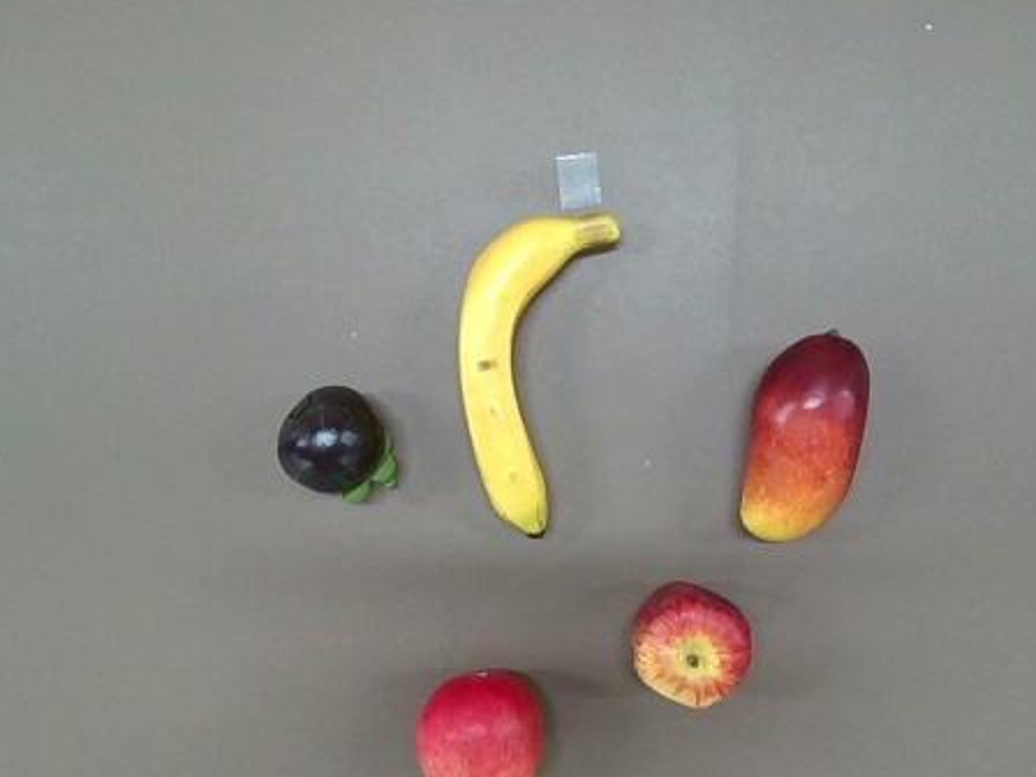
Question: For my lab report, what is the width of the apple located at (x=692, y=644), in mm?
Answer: I'd say 70 mm.

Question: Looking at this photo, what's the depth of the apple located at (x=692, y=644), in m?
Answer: Roughly 0.510 m.

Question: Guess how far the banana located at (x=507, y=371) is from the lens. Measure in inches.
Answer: The banana located at (x=507, y=371) sits about 20.3 in away.

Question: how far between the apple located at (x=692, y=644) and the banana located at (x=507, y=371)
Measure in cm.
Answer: They're about 18.8 cm apart.

